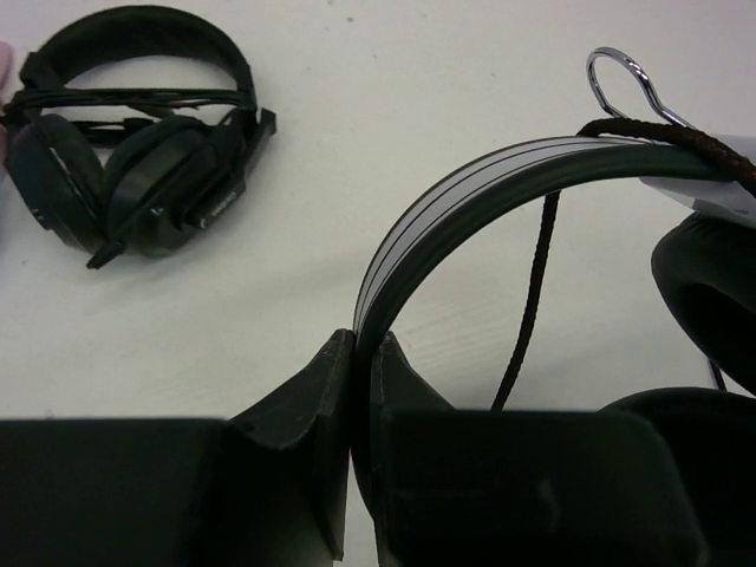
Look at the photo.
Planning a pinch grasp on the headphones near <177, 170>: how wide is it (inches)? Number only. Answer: 6.9
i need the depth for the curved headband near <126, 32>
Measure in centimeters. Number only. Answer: 34.7
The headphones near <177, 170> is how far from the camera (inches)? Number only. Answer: 10.5
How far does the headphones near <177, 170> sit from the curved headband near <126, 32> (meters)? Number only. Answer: 0.168
